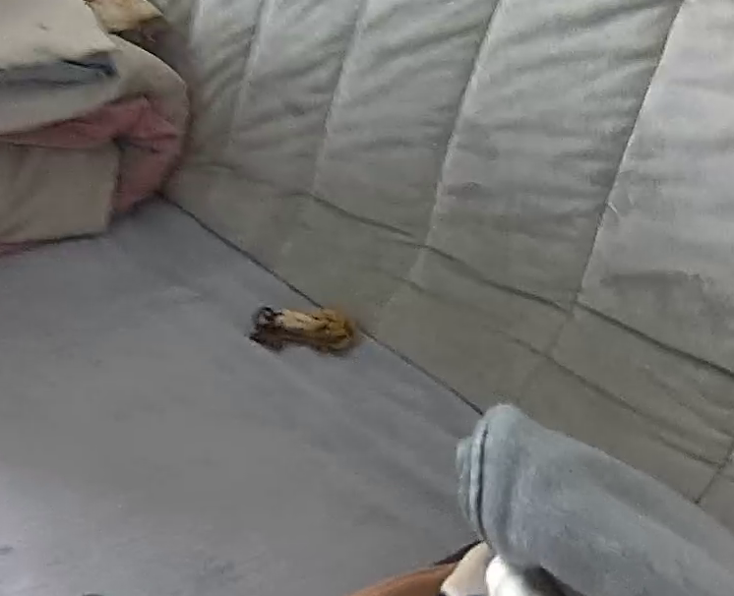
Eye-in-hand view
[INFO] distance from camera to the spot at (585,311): 0.488 meters
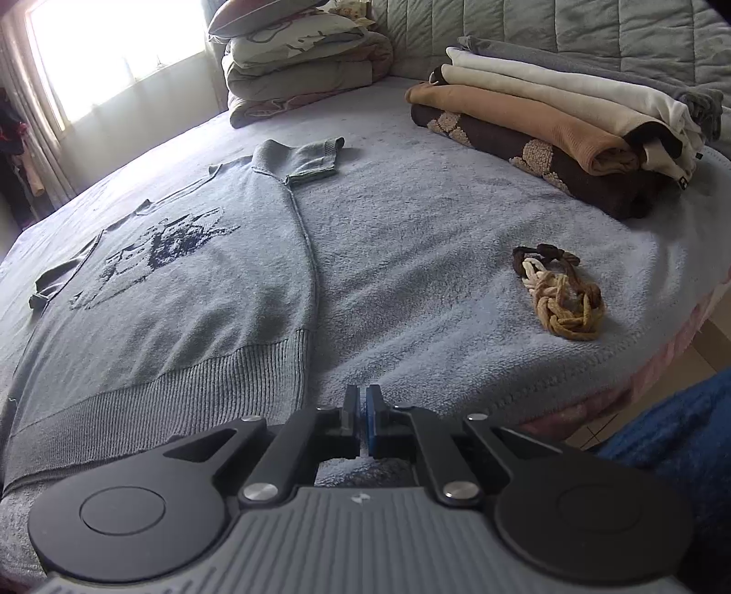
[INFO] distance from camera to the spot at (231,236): 0.330 meters
